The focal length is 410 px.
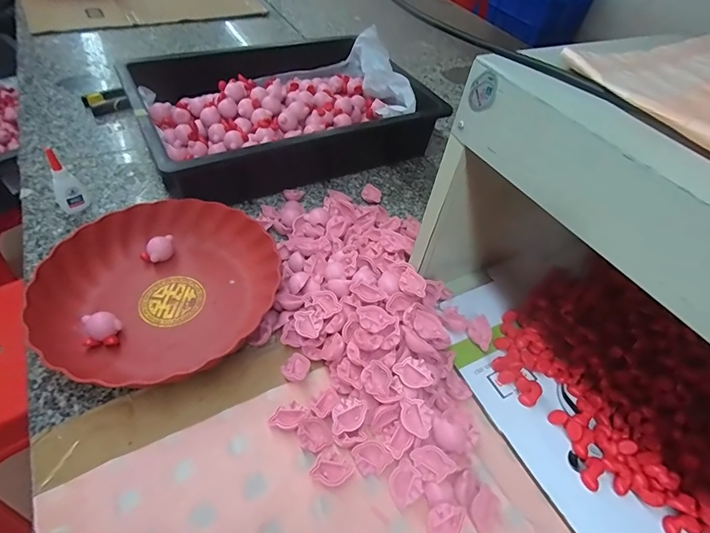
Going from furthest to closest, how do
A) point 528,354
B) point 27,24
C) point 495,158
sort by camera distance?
point 27,24, point 528,354, point 495,158

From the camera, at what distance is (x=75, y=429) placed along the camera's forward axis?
0.359 m

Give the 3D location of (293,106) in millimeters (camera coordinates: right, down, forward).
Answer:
(-91, -238, 610)

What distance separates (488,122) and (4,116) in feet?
3.775

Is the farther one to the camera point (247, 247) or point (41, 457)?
point (247, 247)

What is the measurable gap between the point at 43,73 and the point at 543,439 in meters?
0.946

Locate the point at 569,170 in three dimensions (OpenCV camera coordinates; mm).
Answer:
(138, -62, 263)

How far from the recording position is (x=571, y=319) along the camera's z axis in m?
0.457

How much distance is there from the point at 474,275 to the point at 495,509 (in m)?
0.262

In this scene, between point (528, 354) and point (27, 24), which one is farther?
point (27, 24)

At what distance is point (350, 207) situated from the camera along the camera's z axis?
52.9 centimetres

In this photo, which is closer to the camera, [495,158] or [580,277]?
[495,158]

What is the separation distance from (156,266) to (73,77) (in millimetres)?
532

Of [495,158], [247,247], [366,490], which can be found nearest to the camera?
[495,158]

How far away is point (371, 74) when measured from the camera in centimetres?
70.3

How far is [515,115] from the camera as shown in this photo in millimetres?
282

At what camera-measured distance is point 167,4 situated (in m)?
0.990

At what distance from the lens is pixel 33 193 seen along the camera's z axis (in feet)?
1.775

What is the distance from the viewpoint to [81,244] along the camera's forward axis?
17.68 inches

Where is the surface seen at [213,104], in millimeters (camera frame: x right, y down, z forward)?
(-206, -235, 596)

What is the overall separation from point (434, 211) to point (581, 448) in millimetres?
259

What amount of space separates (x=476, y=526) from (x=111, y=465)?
30.6cm

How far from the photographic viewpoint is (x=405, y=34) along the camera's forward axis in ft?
3.364
